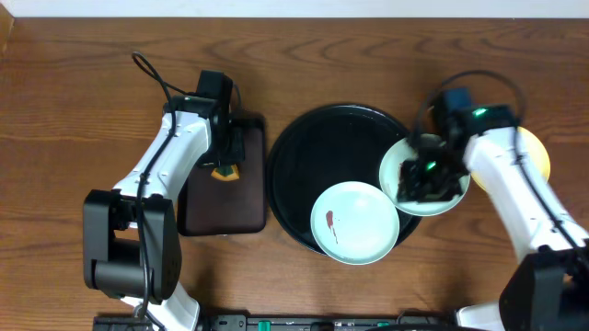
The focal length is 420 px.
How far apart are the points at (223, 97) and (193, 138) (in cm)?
16.4
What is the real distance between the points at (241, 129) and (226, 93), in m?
0.101
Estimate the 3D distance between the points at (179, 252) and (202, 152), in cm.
16.0
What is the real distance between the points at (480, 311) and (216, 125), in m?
0.472
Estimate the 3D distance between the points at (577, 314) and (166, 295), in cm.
44.8
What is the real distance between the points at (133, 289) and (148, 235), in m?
0.069
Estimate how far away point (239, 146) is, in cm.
80.1
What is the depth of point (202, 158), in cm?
79.9
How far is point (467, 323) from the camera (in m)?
0.649
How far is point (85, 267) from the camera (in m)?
0.470
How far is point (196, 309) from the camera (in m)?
0.683
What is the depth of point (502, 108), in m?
0.571
